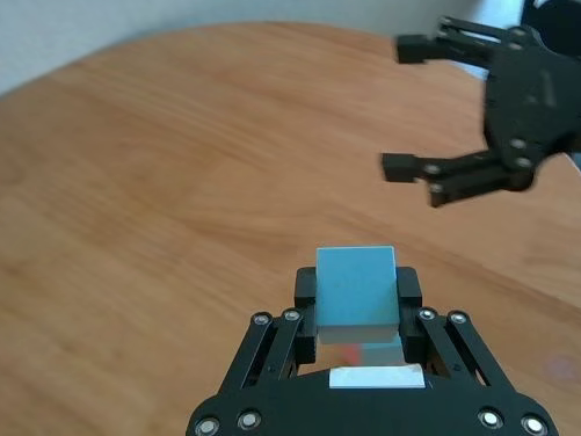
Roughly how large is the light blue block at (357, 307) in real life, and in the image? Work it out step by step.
Actual span ~ 3.3 cm
Opposite edges: (357, 247), (357, 342)
Span in pixels = 342 - 247 = 95 px
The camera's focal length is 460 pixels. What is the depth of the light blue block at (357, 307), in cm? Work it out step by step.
Depth = focal length * actual span / span in pixels = 460 * 3.3 / 95 = 16.0 cm
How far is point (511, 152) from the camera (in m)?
0.21
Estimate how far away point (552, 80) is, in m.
0.22
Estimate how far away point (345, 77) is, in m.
0.47
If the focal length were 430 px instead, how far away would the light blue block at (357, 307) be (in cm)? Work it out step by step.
Depth = focal length * actual span / span in pixels = 430 * 3.3 / 95 = 14.9 cm
